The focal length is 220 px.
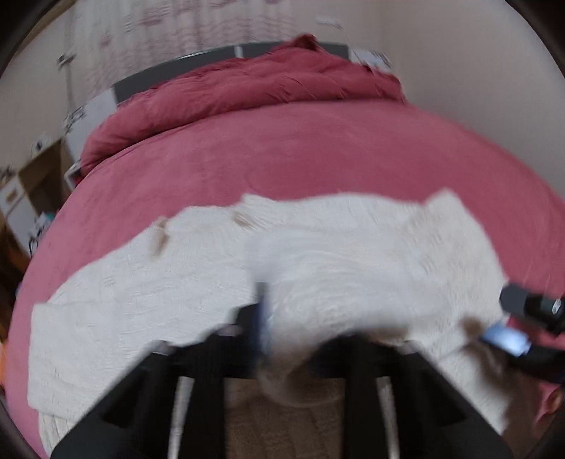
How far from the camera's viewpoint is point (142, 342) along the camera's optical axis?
119 millimetres

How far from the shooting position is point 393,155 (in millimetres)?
342

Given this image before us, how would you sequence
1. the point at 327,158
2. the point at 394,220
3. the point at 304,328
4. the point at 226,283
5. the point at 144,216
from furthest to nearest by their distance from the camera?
the point at 327,158 → the point at 144,216 → the point at 394,220 → the point at 226,283 → the point at 304,328

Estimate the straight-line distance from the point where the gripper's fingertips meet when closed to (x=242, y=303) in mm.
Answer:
33

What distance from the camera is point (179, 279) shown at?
15.8cm

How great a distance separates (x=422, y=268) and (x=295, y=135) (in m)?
0.383

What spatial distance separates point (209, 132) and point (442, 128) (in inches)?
30.74

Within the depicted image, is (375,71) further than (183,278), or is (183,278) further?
(375,71)

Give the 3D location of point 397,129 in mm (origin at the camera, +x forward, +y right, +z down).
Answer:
(474, 308, -286)

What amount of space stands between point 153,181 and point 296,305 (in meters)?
0.368

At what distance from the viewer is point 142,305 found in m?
0.141

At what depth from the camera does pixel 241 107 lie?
2.375 feet

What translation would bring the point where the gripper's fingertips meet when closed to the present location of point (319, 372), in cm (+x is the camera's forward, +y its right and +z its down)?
(-4.9, 1.7, 2.8)

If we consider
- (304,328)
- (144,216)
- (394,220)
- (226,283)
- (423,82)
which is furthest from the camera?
(423,82)

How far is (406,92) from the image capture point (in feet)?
4.528

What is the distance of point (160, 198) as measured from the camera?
0.291 m

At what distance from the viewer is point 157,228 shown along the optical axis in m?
0.197

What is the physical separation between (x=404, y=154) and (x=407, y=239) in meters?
0.270

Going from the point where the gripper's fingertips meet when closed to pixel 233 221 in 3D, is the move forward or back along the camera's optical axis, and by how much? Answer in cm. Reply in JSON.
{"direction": "forward", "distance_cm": 7.1}

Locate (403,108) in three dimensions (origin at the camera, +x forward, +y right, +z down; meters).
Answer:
(0.741, 0.542, -0.570)

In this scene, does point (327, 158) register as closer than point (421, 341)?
No

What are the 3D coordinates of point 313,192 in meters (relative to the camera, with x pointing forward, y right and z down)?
(0.262, 0.038, -0.052)

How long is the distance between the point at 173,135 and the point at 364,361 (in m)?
0.738

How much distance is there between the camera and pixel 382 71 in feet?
2.816

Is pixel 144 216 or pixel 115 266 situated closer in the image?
pixel 115 266

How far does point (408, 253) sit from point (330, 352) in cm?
11.1

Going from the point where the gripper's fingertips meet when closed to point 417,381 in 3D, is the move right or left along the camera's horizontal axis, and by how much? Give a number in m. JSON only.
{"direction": "right", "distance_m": 0.044}
